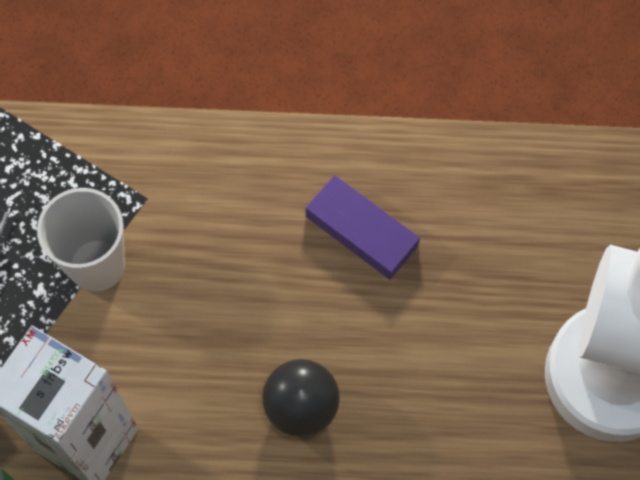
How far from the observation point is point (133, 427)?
1.15 meters

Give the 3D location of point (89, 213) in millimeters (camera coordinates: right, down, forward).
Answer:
(-204, -23, 1179)

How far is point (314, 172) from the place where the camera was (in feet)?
4.12

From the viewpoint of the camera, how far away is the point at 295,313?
120.5 cm

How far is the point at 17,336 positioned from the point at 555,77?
1.36 m

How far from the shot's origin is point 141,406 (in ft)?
3.85

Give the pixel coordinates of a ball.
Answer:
(300, 398)

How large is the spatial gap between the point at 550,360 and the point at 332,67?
49.17 inches

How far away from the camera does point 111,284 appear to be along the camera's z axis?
3.956 ft

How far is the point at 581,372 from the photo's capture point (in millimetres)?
1146

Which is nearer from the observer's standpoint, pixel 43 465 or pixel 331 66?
pixel 43 465

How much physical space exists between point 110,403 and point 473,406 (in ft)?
1.07

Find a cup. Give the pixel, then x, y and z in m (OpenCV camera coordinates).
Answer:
[84,237], at (-0.215, -0.002, 1.214)

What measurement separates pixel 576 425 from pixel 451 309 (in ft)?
0.50

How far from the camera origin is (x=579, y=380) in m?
1.15

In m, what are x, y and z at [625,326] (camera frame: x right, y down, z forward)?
(0.226, 0.064, 0.982)

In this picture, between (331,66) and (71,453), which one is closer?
(71,453)

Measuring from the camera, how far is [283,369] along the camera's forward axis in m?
1.13

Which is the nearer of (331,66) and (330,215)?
(330,215)
